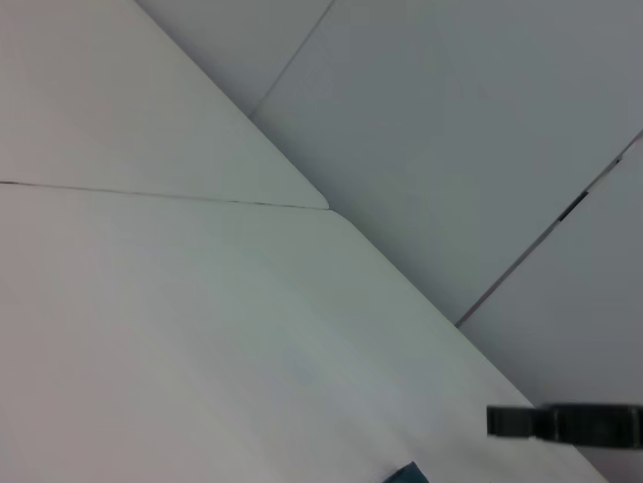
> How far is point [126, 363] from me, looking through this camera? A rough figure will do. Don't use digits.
Thirty-eight centimetres.
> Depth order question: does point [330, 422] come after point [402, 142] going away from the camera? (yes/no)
No.
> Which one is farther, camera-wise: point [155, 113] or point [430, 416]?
Point [155, 113].
